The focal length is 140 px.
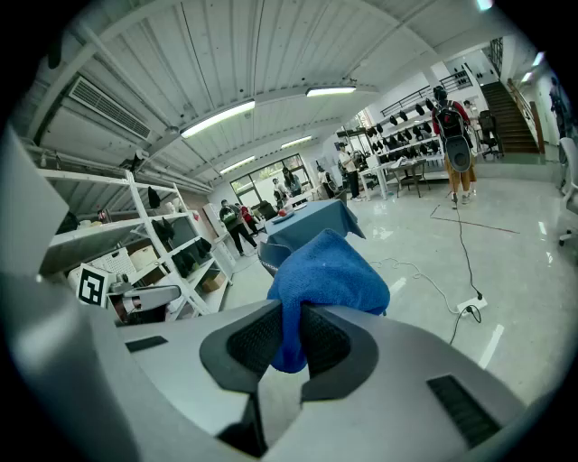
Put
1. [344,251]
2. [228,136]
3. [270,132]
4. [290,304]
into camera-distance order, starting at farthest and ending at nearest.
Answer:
[270,132] → [228,136] → [344,251] → [290,304]

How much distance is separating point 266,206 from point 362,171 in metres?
3.177

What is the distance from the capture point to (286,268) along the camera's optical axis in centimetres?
11.5

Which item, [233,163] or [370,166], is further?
[233,163]

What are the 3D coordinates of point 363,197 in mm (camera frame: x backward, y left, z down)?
(-3536, -2037, -981)

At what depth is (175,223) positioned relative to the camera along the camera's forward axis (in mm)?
1854

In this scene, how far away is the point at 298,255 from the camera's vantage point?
0.407 feet

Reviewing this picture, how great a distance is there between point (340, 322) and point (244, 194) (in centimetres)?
535.6

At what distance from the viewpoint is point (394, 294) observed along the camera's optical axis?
86.7 cm

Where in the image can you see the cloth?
[327,281]

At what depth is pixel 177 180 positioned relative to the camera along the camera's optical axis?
2.549m

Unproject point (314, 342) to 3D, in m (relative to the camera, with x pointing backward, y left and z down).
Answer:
(-0.080, -0.016, 0.078)

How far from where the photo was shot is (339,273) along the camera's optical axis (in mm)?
108

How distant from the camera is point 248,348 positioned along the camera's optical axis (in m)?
0.062

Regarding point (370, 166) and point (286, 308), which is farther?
point (370, 166)

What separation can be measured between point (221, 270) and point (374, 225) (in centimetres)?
270.4

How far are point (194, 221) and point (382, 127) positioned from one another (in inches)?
197.01

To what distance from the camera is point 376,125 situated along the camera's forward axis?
2.879 m
